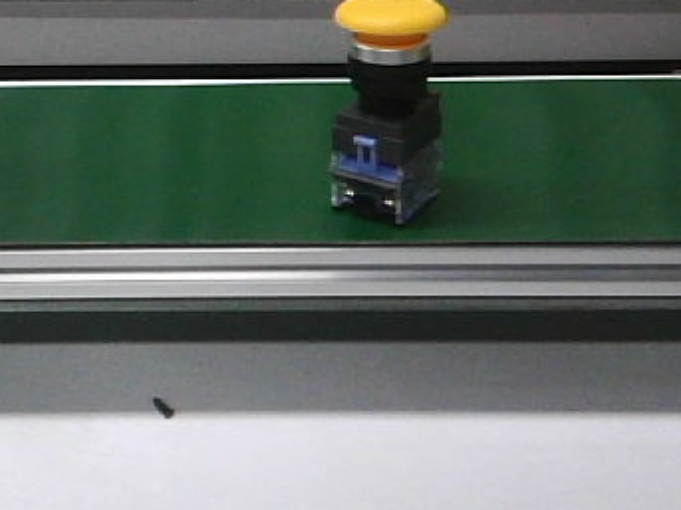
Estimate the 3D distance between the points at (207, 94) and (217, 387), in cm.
14.9
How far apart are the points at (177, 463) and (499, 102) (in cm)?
21.7
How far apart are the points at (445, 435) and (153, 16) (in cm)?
41.7
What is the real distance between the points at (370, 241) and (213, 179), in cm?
7.5
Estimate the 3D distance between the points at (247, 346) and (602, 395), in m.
0.139
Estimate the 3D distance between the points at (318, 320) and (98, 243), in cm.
11.3
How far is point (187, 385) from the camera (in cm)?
37.4
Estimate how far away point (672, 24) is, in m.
0.674
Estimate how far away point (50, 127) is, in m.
0.429
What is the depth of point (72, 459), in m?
0.339
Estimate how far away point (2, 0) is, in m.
0.677
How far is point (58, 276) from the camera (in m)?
0.349
